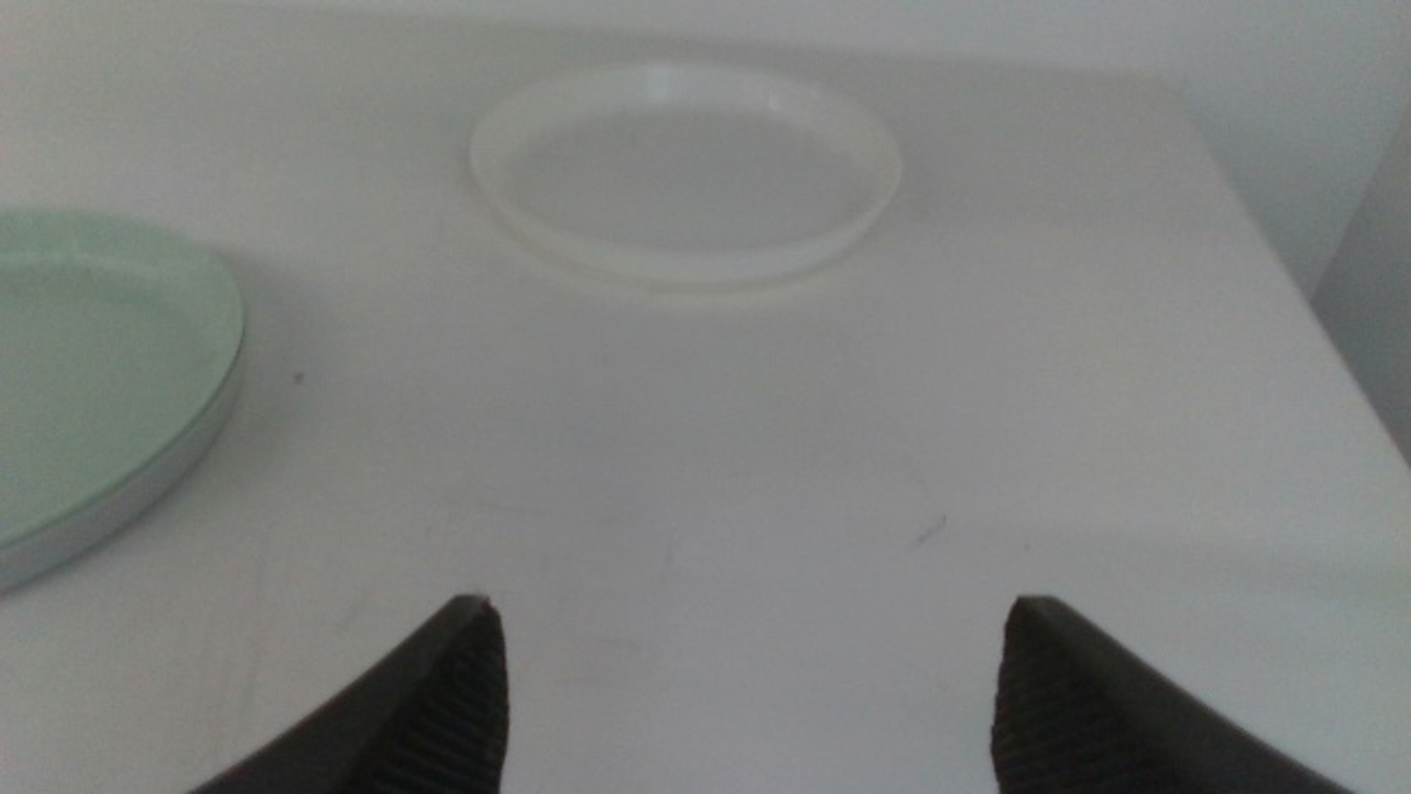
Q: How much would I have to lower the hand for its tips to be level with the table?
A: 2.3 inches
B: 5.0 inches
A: B
